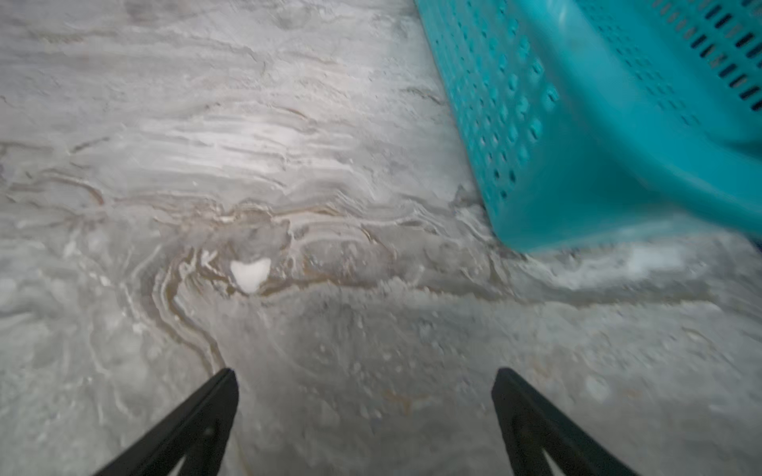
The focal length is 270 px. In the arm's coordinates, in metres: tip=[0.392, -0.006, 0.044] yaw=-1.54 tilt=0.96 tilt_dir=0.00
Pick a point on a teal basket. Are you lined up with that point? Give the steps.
Teal basket: at (607, 98)
Where the gripper would land if lowered straight down: (367, 385)
Error right in the picture: about 0.041 m
Error up in the picture: about 0.046 m
Picture right, in the arm's axes = (cos(yaw), sin(yaw)) = (cos(-1.54), sin(-1.54)) = (0.031, -1.000)
Picture up, in the arm's axes = (-sin(yaw), cos(yaw)) = (1.000, 0.031)
Move = error right * picture right + error up * picture up = 0.041 * (0.031, -1.000) + 0.046 * (1.000, 0.031) = (0.047, -0.040) m
New position = tip + move = (0.392, -0.006) + (0.047, -0.040) = (0.439, -0.046) m
Distance to move = sqrt(0.047^2 + (-0.040)^2) = 0.062 m
Lined up (within 0.02 m)? 0.062 >= 0.02, so no
